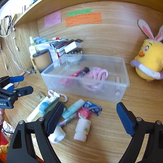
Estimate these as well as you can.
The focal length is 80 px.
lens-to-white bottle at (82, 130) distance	13.6 centimetres
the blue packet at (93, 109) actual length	5.0 centimetres
